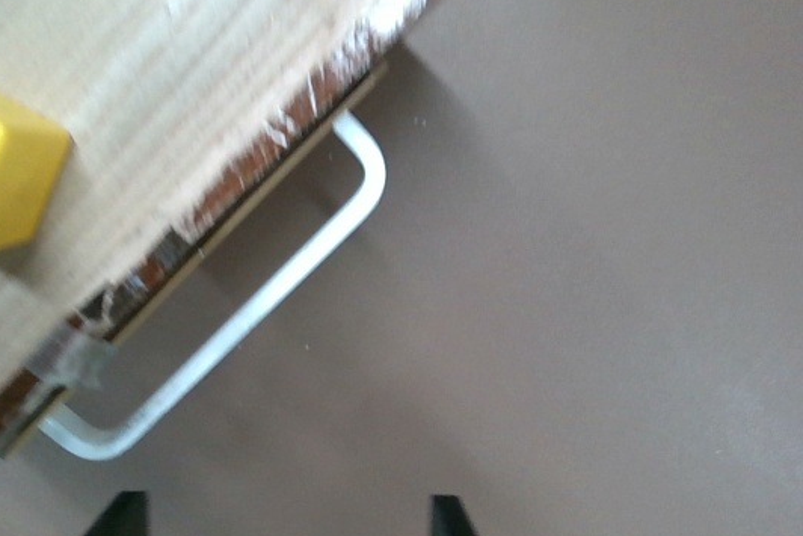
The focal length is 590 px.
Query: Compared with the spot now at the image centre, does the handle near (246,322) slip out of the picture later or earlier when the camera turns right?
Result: earlier
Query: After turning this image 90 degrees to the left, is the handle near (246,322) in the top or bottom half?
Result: bottom
